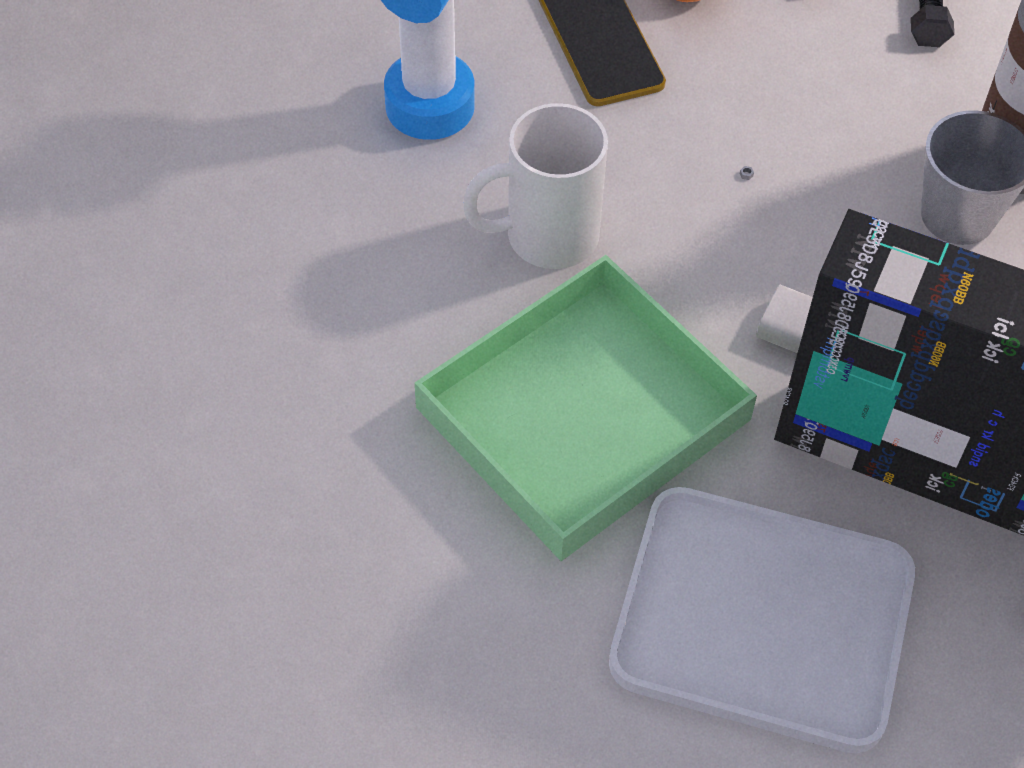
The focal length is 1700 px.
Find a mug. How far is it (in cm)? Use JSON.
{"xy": [547, 202], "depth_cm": 122.5}
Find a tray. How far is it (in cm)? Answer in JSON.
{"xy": [765, 619], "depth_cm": 112.8}
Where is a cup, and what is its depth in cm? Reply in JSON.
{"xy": [972, 164], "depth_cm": 131.6}
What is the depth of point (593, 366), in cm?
123.8
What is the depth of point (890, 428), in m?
1.14
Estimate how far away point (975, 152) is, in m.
1.31
